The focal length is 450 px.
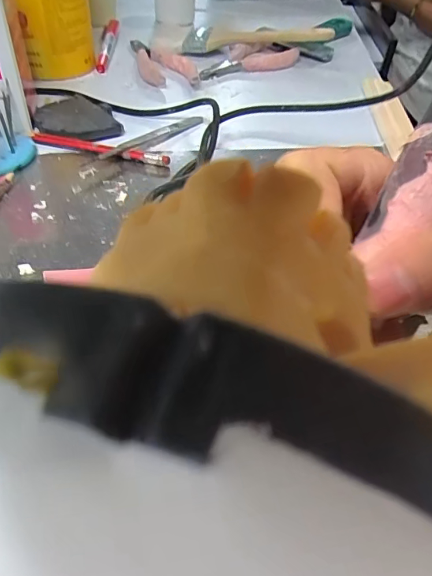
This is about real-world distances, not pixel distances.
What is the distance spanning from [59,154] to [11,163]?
0.120 ft

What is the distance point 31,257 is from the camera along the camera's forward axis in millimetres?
262

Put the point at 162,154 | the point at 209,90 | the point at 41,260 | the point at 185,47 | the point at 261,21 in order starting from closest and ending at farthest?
the point at 41,260
the point at 162,154
the point at 209,90
the point at 185,47
the point at 261,21

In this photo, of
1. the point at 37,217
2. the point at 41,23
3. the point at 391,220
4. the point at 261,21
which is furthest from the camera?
the point at 261,21

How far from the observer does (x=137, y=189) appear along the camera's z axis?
0.319m

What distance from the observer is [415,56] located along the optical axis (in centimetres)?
107.9

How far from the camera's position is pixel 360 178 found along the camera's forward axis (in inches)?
6.26

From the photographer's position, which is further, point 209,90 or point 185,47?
point 185,47

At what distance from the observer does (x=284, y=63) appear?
50.5 centimetres

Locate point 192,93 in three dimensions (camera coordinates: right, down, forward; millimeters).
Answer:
(-24, -191, 448)

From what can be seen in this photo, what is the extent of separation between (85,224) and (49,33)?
0.239 metres

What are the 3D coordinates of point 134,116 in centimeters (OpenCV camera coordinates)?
(-7.1, -15.0, 39.8)

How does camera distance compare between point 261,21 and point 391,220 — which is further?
point 261,21

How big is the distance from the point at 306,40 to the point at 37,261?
0.414 m

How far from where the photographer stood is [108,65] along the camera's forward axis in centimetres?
46.6

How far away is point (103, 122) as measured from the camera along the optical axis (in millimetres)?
366

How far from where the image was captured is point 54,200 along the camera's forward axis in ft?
0.989

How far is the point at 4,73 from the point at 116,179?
0.110 metres

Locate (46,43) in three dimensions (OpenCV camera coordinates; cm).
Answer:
(-15.6, -22.5, 41.8)

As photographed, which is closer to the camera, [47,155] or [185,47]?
[47,155]

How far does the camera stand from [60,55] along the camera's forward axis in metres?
0.433

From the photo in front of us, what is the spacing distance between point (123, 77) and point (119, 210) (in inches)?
9.06

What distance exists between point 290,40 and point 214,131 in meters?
0.245
